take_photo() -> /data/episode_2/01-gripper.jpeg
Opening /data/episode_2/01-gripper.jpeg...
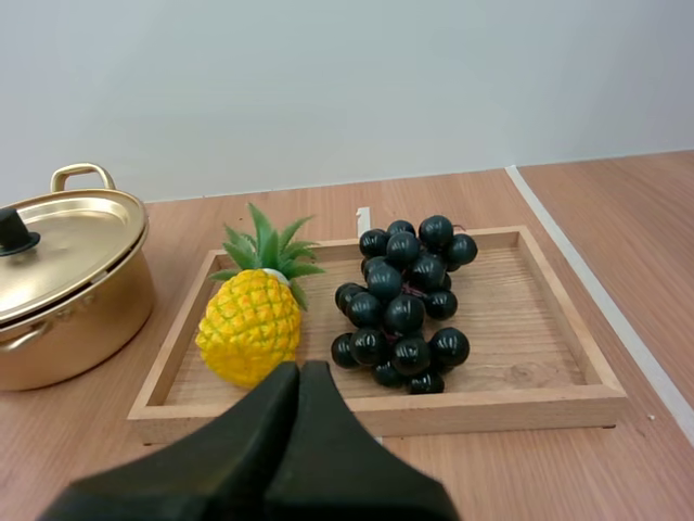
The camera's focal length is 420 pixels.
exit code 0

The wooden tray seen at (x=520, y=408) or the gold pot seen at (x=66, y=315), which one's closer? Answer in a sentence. That would be the wooden tray.
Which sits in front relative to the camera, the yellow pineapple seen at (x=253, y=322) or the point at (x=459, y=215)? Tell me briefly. The yellow pineapple seen at (x=253, y=322), I think.
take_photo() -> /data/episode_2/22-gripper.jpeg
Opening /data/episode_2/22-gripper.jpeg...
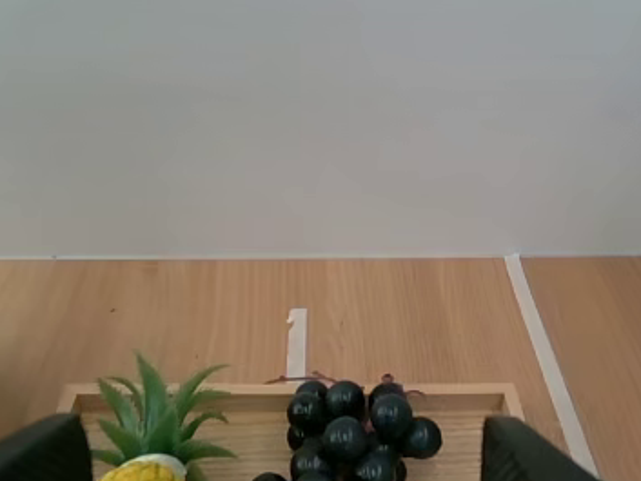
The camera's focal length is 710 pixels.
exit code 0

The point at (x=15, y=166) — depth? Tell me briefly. Estimated at 50.3 cm.
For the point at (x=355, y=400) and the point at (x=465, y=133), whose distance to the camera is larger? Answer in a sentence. The point at (x=465, y=133) is deeper.
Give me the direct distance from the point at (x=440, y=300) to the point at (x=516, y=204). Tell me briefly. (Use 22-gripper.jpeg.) About 9.3 cm.
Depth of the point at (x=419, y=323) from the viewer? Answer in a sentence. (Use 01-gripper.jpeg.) It's about 22.5 cm away.
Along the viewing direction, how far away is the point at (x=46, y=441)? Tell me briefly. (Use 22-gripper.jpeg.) Close to 10.2 cm.
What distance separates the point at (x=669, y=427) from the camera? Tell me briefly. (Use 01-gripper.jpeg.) Looks like 21.5 cm.
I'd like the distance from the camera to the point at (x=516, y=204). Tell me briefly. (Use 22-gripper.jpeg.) Close to 51.7 cm.
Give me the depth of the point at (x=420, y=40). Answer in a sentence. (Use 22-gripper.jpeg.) That's 44.3 cm.
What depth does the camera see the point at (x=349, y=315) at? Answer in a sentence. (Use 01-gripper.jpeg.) The camera is 24.0 cm from the point at (x=349, y=315).
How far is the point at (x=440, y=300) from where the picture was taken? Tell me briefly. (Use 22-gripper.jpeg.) About 50.7 cm.
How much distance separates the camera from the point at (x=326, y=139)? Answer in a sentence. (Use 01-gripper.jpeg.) It's about 45.2 cm away.
